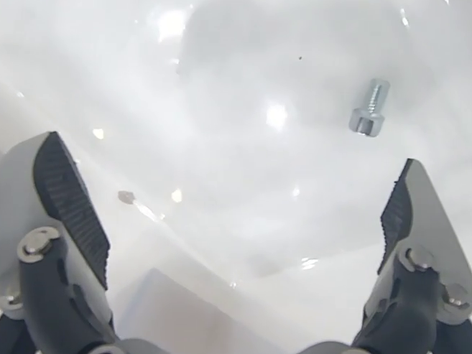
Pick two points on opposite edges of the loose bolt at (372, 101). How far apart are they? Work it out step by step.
Physical size: about 2.4 cm
Opposite edges: (362, 134), (379, 79)
Apparent size = sqrt((379 - 362)^2 + (134 - 79)^2) = 58 px
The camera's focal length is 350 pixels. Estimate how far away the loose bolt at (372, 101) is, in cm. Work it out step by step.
Distance = focal length * physical size / apparent size = 350 * 2.4 / 58 = 14.5 cm
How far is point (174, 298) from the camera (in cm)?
21.7
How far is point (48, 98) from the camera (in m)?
0.183
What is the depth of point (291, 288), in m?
0.222
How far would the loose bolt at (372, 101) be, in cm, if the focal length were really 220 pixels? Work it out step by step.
Distance = focal length * physical size / apparent size = 220 * 2.4 / 58 = 9.1 cm
